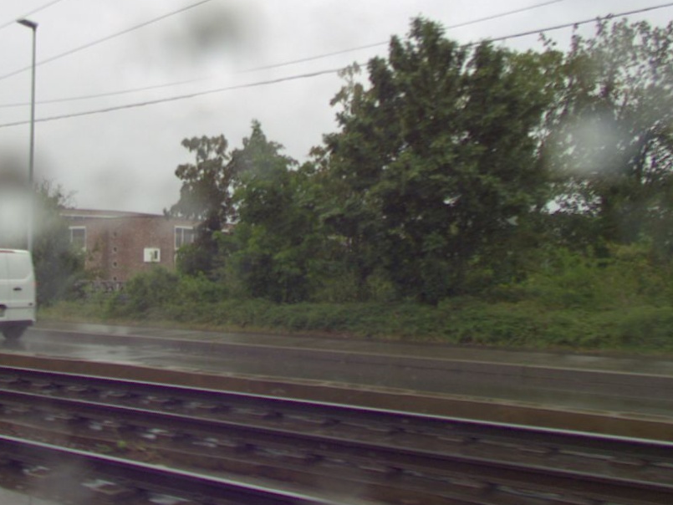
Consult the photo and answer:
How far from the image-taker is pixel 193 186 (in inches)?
1829

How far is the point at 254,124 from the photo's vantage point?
20253 millimetres

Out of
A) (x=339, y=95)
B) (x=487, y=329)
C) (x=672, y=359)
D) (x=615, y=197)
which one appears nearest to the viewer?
(x=672, y=359)

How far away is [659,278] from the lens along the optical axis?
75.8ft

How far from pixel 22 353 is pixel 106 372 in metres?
2.98

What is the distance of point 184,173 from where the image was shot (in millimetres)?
48289

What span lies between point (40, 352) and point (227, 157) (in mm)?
32969

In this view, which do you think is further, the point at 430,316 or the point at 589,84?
the point at 589,84

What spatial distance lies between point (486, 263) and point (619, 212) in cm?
2574

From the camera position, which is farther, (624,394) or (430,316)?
(430,316)

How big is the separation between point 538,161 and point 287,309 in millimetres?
6016

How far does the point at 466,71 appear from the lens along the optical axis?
17.1m

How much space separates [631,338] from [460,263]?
12.2 feet

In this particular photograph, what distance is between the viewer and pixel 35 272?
52.7 feet

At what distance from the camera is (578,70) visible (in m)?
41.6

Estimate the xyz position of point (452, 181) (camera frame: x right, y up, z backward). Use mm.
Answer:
(2082, 1310, -16579)

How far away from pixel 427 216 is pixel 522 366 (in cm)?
431

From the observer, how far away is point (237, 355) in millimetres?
16081

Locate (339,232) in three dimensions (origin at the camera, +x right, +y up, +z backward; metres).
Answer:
(0.00, 0.43, -19.53)

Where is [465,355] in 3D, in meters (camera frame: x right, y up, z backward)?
(2.31, -1.88, -16.61)

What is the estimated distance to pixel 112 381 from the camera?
979cm

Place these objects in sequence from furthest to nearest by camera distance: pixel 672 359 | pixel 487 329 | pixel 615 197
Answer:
pixel 615 197, pixel 487 329, pixel 672 359

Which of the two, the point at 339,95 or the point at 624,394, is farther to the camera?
the point at 339,95
